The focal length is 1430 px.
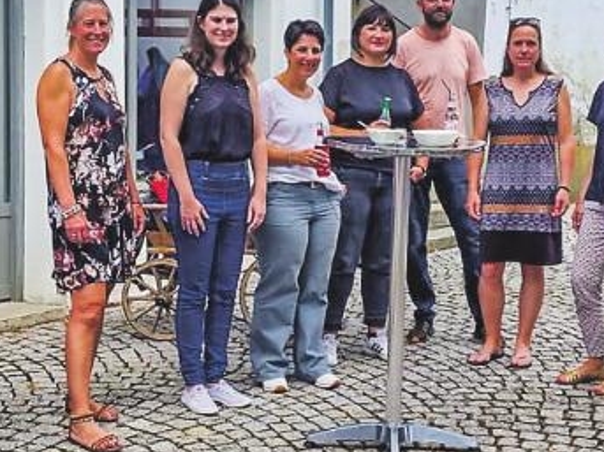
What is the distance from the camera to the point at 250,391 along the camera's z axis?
6.17m

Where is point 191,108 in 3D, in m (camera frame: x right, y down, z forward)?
(-0.43, -0.46, 5.59)

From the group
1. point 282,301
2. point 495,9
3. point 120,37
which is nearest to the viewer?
point 282,301

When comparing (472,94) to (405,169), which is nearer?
(405,169)

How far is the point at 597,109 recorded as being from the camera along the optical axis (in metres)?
6.10

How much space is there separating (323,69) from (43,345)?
13.4 ft

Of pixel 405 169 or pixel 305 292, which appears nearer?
pixel 405 169

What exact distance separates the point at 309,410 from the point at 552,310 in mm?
2888

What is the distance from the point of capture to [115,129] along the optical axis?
5.37 metres

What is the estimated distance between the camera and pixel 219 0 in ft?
18.4

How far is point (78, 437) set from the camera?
17.4 feet

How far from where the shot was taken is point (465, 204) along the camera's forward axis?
6978mm

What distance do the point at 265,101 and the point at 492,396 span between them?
5.29 feet

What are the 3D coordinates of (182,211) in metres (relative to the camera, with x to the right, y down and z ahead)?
(-0.47, -0.06, 5.58)

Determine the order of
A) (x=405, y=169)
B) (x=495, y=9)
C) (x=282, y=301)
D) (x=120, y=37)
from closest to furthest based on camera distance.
1. (x=405, y=169)
2. (x=282, y=301)
3. (x=120, y=37)
4. (x=495, y=9)

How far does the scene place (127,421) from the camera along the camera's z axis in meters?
5.67

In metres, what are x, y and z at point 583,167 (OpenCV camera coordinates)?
(2.71, -0.56, 13.64)

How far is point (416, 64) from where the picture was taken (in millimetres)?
6895

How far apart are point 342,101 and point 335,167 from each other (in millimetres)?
335

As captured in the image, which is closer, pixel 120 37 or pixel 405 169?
pixel 405 169

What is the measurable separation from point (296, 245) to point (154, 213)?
165 cm

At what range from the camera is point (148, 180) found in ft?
25.5

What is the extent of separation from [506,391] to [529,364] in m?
0.52
